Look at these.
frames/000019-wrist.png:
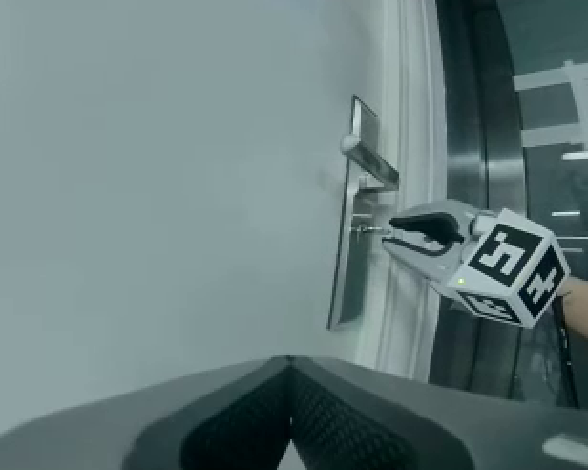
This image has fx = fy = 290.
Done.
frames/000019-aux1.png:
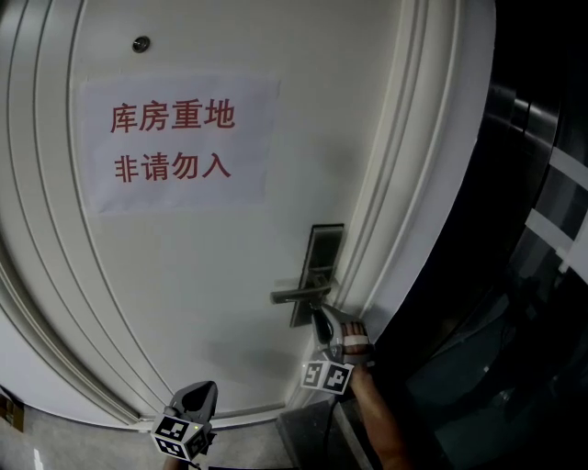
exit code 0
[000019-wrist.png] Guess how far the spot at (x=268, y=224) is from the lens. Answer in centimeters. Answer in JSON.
{"estimate_cm": 29}
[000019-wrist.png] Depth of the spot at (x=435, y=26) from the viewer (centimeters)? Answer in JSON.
{"estimate_cm": 67}
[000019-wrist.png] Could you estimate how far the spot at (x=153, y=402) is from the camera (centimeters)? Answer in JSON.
{"estimate_cm": 7}
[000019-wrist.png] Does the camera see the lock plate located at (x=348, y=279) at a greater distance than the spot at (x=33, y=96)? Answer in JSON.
{"estimate": true}
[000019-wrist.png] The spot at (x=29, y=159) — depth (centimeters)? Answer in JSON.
{"estimate_cm": 14}
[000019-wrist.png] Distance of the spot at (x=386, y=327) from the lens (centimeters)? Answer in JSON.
{"estimate_cm": 41}
